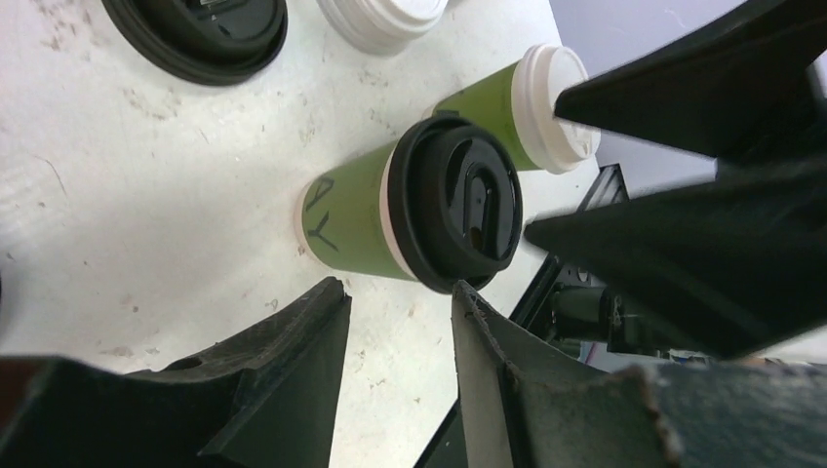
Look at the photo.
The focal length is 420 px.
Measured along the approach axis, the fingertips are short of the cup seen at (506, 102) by 16 cm.
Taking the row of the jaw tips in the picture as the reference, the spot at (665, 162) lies above it.
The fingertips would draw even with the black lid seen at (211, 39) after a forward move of 12 cm.
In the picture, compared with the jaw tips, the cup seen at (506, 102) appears higher.
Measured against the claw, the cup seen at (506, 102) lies right.
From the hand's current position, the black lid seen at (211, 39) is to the left.
